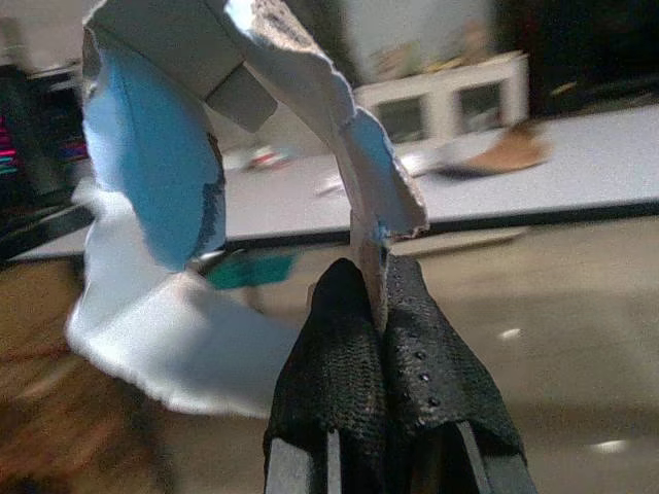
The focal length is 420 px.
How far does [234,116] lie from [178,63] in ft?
0.075

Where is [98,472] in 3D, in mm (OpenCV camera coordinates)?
(-492, 476, 875)

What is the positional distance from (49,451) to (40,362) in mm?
178

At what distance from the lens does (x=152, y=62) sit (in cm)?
9.5

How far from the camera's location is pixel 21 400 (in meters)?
0.802

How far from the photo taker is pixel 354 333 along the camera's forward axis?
6.4cm

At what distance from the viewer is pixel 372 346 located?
2.49 inches

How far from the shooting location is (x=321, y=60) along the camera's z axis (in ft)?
0.209

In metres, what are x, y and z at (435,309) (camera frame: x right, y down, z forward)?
(0.017, 0.011, 0.070)

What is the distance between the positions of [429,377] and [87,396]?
1.007 m

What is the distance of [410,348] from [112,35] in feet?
0.280

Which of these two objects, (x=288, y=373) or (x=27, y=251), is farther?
(x=27, y=251)

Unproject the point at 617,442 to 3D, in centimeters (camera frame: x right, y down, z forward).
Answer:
(60.4, 41.7, 88.8)

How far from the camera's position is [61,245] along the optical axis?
0.840 metres

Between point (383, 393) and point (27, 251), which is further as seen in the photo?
point (27, 251)

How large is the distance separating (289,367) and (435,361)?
0.021 meters

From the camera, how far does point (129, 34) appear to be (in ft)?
0.285

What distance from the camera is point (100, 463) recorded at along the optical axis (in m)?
0.882

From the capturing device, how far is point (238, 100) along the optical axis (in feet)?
0.387
